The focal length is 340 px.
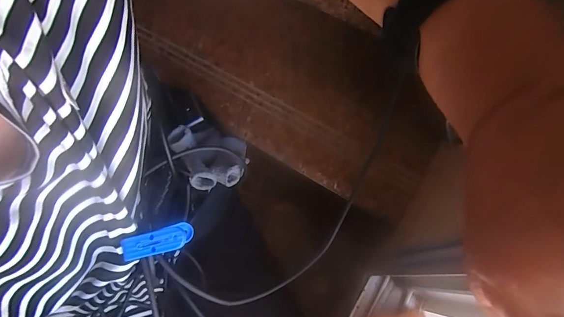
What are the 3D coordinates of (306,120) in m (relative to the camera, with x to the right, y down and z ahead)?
(0.039, -0.060, 0.535)

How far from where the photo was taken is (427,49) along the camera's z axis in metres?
0.156

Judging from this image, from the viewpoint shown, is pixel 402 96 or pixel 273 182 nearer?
pixel 402 96

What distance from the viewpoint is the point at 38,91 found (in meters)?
0.194

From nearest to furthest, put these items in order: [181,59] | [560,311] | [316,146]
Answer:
[560,311]
[316,146]
[181,59]

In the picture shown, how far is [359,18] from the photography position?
560 millimetres

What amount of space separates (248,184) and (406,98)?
1.066ft

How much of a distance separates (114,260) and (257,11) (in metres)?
0.492

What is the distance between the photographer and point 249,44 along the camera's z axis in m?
0.588

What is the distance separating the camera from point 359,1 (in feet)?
0.678

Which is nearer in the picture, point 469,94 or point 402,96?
point 469,94

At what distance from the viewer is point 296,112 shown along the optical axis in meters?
0.540

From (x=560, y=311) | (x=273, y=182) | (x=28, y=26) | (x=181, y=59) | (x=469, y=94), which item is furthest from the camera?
(x=273, y=182)

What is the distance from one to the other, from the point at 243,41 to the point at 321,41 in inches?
5.36

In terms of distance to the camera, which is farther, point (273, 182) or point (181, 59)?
point (273, 182)

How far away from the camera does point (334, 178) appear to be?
1.623 feet

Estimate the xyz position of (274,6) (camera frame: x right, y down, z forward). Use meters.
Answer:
(-0.013, -0.277, 0.616)

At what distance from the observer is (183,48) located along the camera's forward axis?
23.24 inches

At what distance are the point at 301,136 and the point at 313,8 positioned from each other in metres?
0.242

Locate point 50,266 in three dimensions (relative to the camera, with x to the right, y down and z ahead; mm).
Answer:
(-177, 82, 261)

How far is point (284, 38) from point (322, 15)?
0.081 metres

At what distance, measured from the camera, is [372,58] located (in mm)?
549

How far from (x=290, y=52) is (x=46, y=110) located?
43.2cm
